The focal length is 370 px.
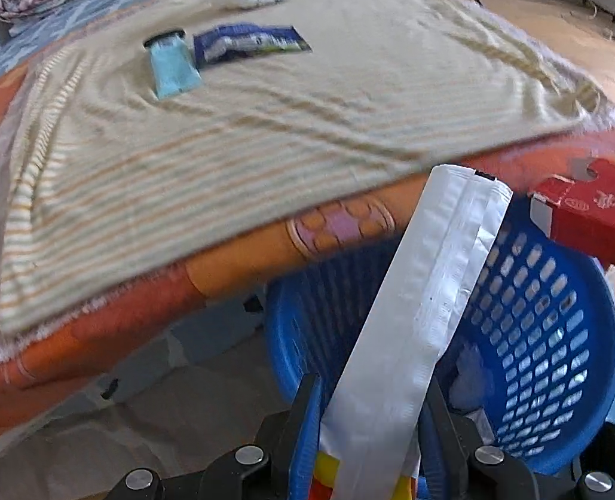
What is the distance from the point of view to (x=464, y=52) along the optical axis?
0.987 ft

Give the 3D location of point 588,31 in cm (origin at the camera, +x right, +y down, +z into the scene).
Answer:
(143.1, -127.7, 130.3)

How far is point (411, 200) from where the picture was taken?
19.9cm

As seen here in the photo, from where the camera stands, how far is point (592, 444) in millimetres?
322

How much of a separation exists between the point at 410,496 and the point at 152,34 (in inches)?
18.59

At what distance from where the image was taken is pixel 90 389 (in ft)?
1.328

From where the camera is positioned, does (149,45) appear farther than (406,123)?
Yes

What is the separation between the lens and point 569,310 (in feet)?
0.812

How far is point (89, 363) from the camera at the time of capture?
172mm

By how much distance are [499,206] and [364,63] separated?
0.642ft

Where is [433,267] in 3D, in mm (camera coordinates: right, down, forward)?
(45, 6, 126)

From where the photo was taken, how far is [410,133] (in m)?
0.226

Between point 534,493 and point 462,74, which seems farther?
point 462,74

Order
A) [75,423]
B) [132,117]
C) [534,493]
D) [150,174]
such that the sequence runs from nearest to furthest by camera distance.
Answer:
[534,493] → [150,174] → [132,117] → [75,423]

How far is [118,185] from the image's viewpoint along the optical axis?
0.694 ft

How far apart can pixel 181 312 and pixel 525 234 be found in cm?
27.6

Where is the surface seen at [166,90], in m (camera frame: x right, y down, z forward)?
(-0.117, -0.130, 0.264)

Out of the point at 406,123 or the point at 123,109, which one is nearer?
the point at 406,123

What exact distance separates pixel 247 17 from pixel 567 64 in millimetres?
369

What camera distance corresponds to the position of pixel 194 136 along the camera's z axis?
0.230 m

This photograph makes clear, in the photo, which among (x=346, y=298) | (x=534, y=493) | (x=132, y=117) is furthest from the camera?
(x=346, y=298)

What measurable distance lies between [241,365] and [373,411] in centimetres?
39.9

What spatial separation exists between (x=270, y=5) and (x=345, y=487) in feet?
1.523
